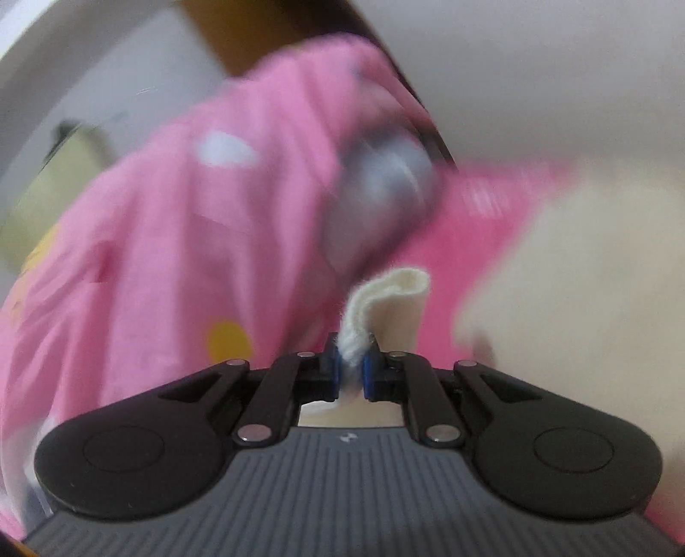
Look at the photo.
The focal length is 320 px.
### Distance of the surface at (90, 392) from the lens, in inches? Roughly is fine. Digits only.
7

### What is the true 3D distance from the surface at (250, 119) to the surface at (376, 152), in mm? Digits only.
156

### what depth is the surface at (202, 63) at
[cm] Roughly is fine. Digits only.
168

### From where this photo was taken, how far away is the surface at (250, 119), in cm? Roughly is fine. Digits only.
31

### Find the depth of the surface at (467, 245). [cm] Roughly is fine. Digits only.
32

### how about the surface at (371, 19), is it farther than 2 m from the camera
no

